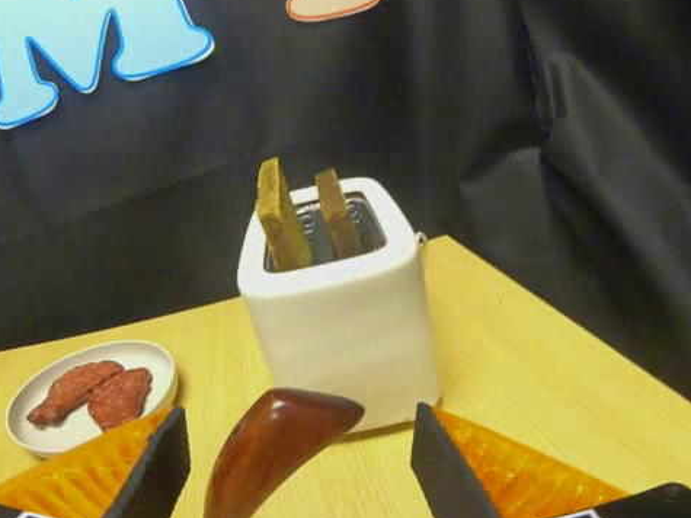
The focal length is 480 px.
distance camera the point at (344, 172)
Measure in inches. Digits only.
28.3
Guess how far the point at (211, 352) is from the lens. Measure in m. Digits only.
0.503
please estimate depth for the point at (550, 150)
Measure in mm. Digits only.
713
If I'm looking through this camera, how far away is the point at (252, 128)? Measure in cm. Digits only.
65.0
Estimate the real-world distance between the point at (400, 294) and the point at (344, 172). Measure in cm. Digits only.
46.5
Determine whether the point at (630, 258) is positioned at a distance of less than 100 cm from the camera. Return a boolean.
True
